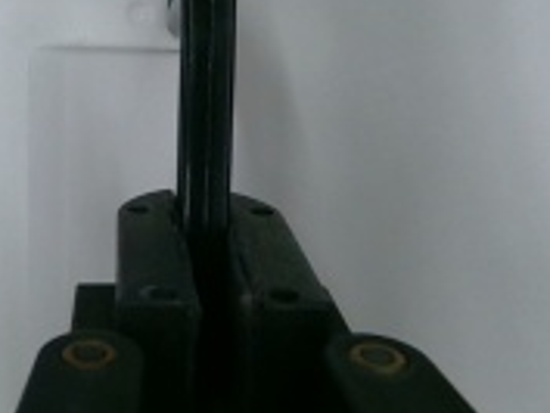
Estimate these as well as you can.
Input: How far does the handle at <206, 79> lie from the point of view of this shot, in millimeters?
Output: 88 mm
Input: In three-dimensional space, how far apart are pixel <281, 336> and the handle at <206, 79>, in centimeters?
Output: 3.4 cm
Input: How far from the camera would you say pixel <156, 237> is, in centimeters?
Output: 9.2 cm
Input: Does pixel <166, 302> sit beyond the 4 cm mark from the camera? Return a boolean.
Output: True
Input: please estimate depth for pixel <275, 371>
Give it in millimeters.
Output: 78 mm
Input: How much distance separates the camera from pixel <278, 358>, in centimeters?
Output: 7.8 cm
